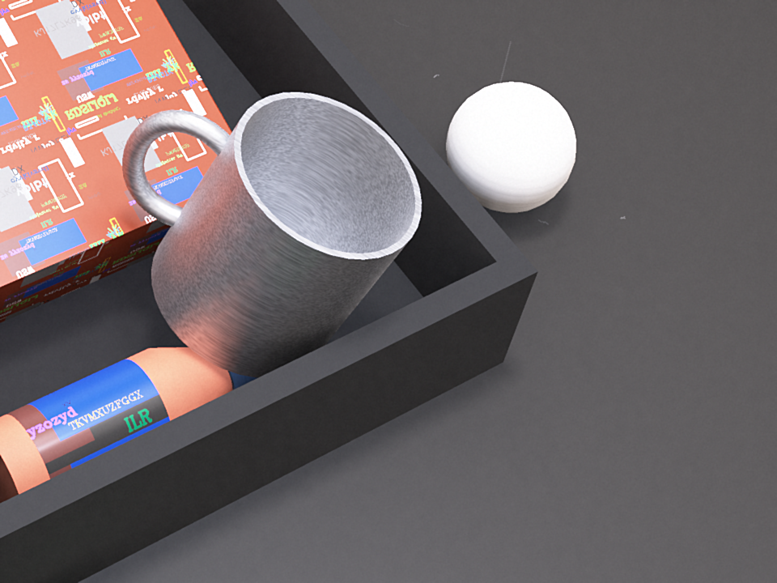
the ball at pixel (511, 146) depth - 947 millimeters
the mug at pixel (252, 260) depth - 807 millimeters
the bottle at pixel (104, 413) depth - 828 millimeters
